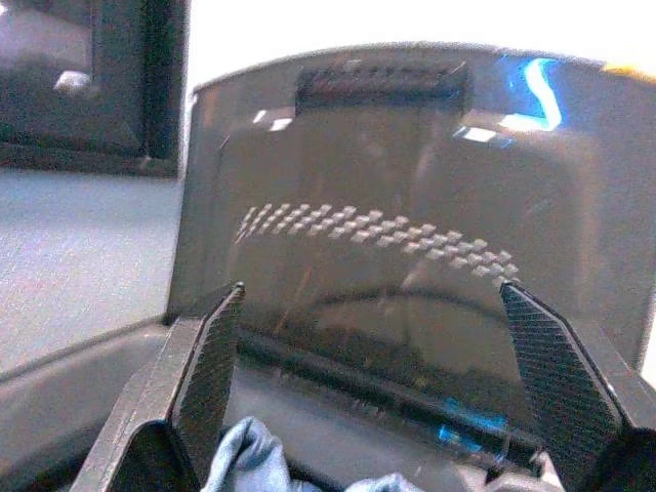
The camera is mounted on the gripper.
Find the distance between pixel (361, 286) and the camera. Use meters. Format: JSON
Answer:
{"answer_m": 0.359}
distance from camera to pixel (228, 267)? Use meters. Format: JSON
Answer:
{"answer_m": 0.421}
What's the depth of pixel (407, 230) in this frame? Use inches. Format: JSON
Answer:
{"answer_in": 13.3}
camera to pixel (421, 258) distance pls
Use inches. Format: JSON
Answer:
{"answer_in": 13.1}
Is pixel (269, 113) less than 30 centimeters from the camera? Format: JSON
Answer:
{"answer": false}
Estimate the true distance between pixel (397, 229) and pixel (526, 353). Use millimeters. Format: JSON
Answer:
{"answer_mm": 243}
